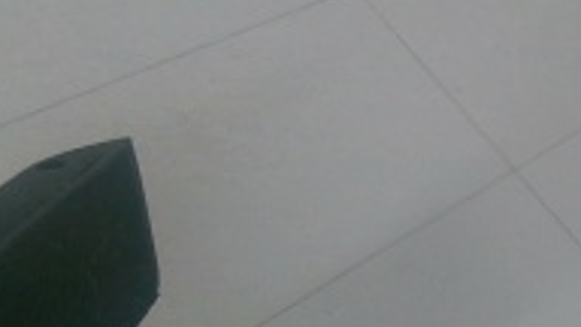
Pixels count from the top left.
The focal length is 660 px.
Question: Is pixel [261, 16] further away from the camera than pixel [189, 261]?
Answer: yes

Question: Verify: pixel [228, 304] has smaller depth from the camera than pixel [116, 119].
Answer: yes

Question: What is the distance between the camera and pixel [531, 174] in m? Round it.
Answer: 0.21

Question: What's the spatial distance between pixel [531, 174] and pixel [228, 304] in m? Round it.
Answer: 0.10

